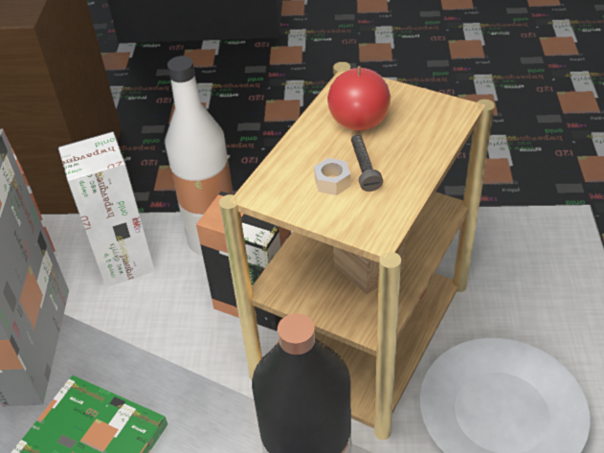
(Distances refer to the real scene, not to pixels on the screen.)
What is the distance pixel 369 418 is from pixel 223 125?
5.285ft

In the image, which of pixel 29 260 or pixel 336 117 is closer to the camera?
pixel 336 117

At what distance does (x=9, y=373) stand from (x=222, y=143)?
38.0cm

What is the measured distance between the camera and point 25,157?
2030mm

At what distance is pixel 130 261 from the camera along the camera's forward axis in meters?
1.09

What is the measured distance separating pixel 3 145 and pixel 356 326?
442 millimetres

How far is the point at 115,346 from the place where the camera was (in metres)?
1.03

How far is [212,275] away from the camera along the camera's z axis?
3.318 ft

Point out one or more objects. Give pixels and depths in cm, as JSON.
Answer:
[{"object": "bolt", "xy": [368, 174], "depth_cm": 75.8}, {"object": "bottle", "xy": [304, 421], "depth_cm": 67.9}, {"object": "nut", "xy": [332, 169], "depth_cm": 78.6}, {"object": "plate", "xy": [504, 410], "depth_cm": 93.9}]

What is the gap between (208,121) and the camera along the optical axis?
39.23 inches

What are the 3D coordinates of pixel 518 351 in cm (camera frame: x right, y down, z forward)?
(26.3, 15.1, 98.1)

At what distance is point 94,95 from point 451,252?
1368 mm

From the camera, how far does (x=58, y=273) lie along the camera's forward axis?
106.1 centimetres

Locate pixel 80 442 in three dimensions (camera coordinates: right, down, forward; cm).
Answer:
(-25.5, 25.0, 91.8)

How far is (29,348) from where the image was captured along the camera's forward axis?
938 mm

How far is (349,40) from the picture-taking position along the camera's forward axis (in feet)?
8.87
